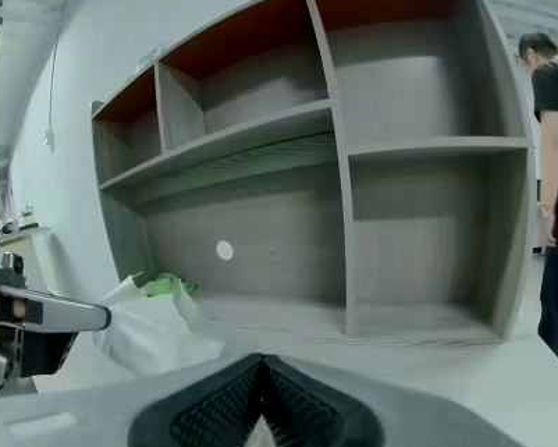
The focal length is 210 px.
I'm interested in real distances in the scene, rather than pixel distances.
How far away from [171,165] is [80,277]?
4.159 ft

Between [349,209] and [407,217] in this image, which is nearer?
[349,209]

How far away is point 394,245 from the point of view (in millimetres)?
366

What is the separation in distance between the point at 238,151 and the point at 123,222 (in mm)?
422

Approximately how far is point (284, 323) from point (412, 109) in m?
0.446

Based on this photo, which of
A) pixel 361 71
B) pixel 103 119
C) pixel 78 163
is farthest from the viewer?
pixel 78 163

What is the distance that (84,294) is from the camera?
1.028 metres

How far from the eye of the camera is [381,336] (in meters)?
0.282

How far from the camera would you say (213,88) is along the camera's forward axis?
0.453 meters

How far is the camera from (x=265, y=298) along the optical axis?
0.460 m

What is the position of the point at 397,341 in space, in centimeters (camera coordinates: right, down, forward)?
(18.1, 17.2, 26.4)

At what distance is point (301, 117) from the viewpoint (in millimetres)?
283

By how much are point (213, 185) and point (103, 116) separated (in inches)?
15.82

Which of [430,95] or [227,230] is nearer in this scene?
[430,95]

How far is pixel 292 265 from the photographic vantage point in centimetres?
44.7

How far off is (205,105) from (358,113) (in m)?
0.346

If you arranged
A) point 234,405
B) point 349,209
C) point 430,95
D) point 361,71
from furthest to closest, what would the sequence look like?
point 361,71 > point 430,95 > point 349,209 > point 234,405

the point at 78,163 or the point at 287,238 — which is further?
the point at 78,163

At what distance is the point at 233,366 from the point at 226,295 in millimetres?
442

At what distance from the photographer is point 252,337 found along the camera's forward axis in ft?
1.054

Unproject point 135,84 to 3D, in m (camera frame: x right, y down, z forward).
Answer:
(-0.318, -0.330, 0.386)

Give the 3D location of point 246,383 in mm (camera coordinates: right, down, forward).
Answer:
(-14, 74, 80)

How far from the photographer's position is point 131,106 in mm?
473
